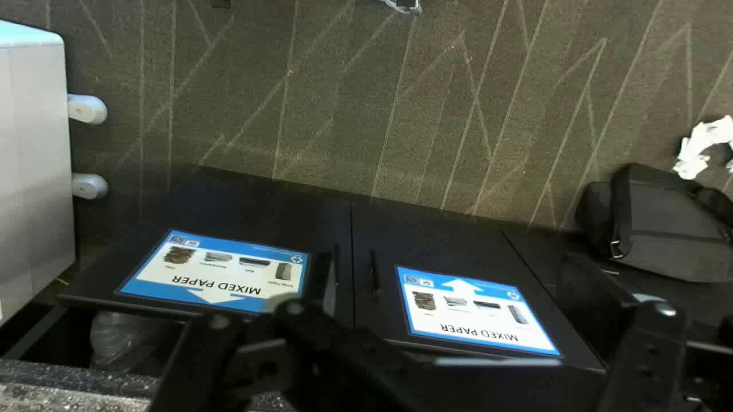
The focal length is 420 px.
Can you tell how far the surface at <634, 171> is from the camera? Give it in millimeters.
Approx. 1246mm.

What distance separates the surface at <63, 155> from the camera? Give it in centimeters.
Approx. 119.0cm.

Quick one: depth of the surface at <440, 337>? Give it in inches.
Approx. 28.2in.

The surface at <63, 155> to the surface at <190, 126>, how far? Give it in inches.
Approx. 14.2in.

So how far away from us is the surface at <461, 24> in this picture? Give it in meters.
Approx. 1.094m.

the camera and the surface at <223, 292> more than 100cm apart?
No.

